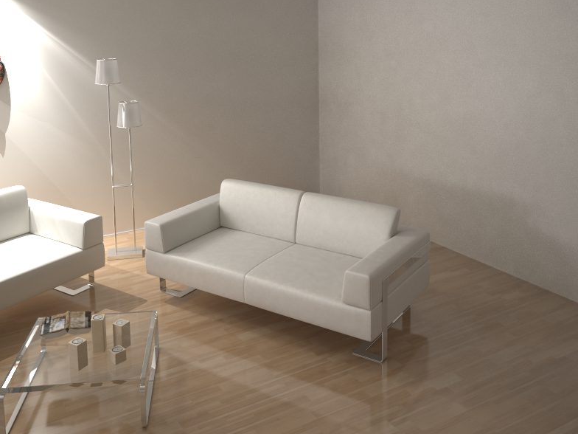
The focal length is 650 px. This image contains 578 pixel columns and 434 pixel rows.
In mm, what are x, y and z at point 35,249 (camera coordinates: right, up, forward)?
(-1782, -226, 4616)

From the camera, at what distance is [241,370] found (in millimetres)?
3937

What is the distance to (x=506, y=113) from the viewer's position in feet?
15.9

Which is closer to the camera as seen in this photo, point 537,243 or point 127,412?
point 127,412

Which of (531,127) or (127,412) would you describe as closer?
(127,412)

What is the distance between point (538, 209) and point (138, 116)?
10.3ft

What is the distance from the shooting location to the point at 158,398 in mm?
3679

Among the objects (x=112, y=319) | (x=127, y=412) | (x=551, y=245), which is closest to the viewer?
(x=127, y=412)

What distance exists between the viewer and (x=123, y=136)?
5.86m

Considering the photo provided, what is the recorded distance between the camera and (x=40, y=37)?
206 inches

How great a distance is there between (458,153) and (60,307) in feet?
10.7

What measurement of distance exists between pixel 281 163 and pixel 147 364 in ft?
11.9

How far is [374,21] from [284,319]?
9.68 feet

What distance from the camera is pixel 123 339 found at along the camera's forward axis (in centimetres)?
363

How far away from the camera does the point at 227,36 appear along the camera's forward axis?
612 cm

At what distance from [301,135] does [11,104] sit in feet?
9.66

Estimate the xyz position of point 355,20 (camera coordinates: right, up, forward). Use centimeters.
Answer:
(66, 190, 610)

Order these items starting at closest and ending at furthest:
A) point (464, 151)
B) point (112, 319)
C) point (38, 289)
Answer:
point (112, 319), point (38, 289), point (464, 151)

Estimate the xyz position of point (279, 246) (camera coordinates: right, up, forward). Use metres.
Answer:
(-0.07, -0.20, 4.64)

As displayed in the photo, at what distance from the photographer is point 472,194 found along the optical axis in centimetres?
531

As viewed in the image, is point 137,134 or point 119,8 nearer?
point 119,8

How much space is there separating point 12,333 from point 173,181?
90.1 inches

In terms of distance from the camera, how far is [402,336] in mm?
4284
